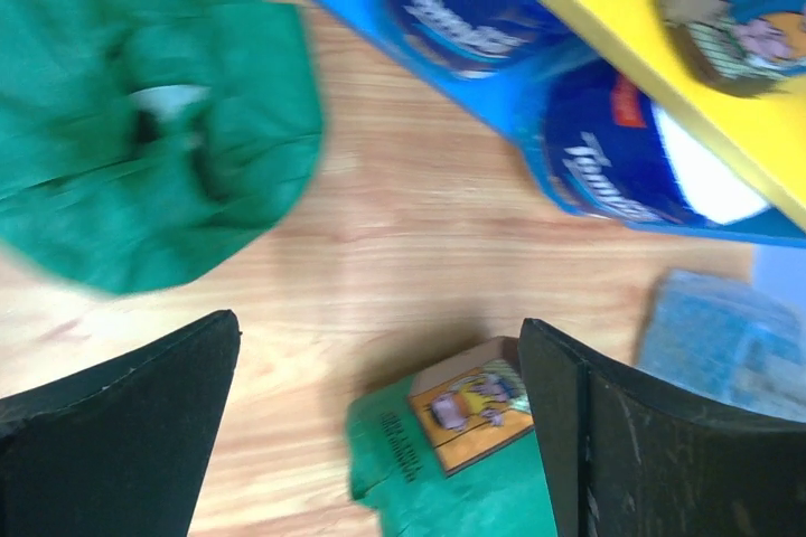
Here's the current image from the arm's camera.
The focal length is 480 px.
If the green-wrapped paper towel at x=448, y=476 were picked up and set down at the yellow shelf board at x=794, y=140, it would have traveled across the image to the right.
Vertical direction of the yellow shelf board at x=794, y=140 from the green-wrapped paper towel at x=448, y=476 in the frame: up
